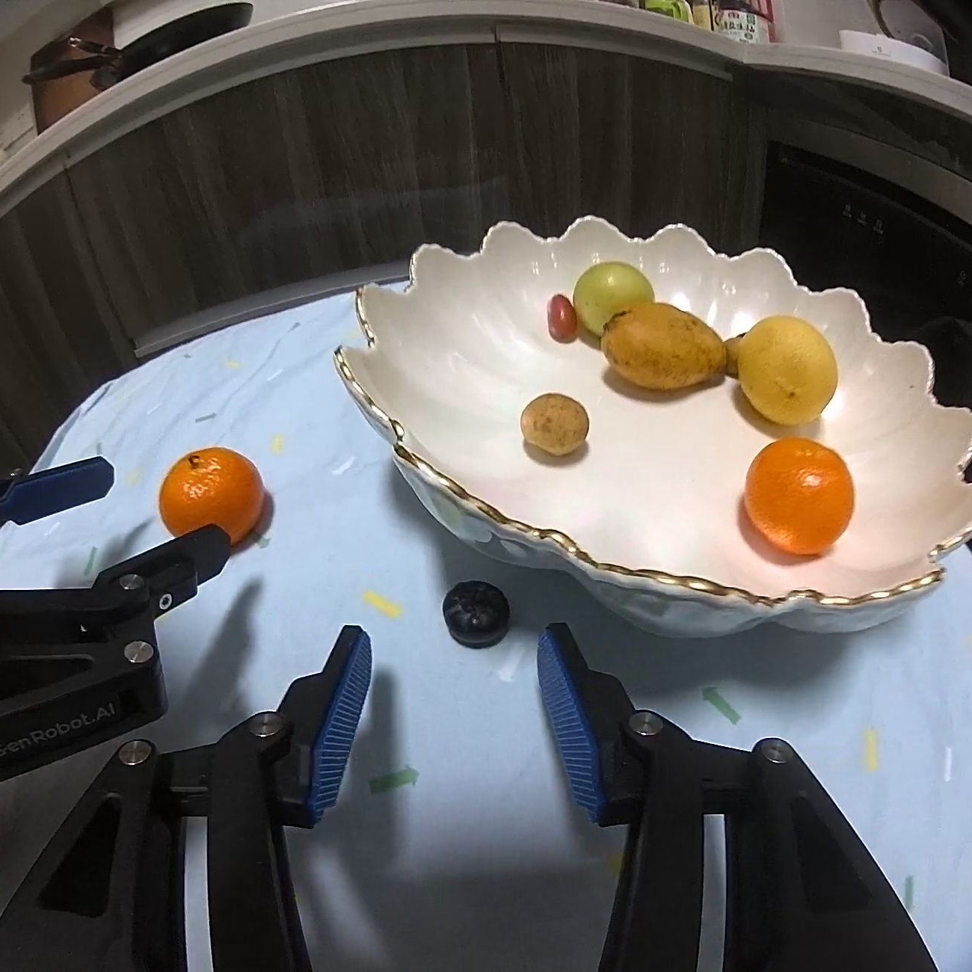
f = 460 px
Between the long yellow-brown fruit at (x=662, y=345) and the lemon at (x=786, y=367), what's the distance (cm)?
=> 6.2
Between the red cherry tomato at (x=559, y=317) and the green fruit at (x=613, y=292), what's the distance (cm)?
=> 3.9
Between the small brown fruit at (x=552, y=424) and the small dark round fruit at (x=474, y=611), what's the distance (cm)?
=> 7.9
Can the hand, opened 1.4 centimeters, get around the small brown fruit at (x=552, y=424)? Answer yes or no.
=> no
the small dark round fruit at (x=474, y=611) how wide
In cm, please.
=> 2.1
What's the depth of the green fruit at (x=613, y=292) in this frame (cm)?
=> 22.2
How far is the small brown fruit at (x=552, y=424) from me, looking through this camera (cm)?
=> 17.4
